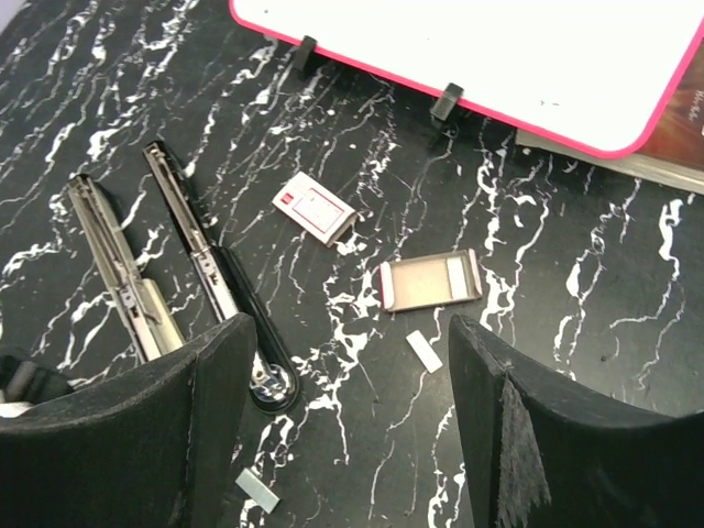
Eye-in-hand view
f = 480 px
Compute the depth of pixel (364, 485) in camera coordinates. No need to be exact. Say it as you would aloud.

Thirteen inches.

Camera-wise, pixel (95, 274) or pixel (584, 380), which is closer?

Pixel (584, 380).

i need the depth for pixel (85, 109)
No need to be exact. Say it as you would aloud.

Twenty-two inches.

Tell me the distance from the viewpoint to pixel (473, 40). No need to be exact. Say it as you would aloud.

Fourteen inches.

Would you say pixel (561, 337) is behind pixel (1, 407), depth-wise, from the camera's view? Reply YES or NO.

YES.

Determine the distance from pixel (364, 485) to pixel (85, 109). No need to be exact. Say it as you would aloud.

Twenty inches.

